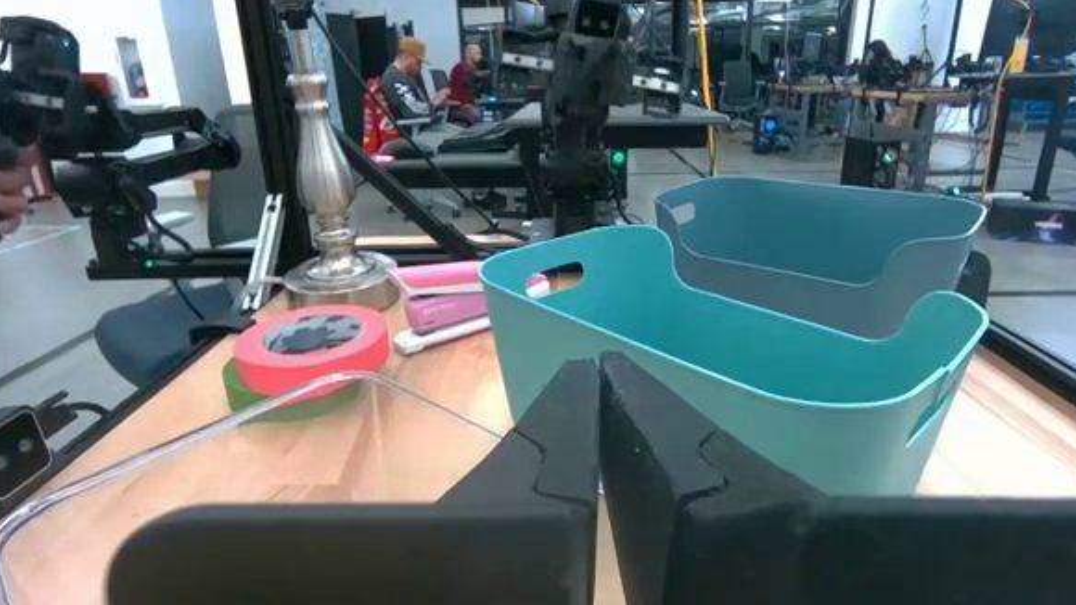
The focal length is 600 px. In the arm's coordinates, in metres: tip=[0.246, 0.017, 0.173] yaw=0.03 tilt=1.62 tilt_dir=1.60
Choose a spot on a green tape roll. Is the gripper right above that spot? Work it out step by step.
Green tape roll: at (318, 407)
Going straight down, the gripper lands: below the picture
Gap right in the picture ≈ -0.186 m
Gap up in the picture ≈ 0.308 m
Picture right, in the arm's axes = (cos(yaw), sin(yaw)) = (cos(0.03), sin(0.03)) = (1.000, 0.030)
Picture up, in the arm's axes = (-sin(yaw), cos(yaw)) = (-0.030, 1.000)
Move = gap right · picture right + gap up · picture up = -0.186 · (1.000, 0.030) + 0.308 · (-0.030, 1.000) = (-0.195, 0.302) m
Target = tip + move = (0.246, 0.017) + (-0.195, 0.302) = (0.051, 0.319) m
Distance to move = √((-0.195)² + 0.302²) = 0.359 m
Lined up (within 0.02 m)? 0.359 ≥ 0.02, so no
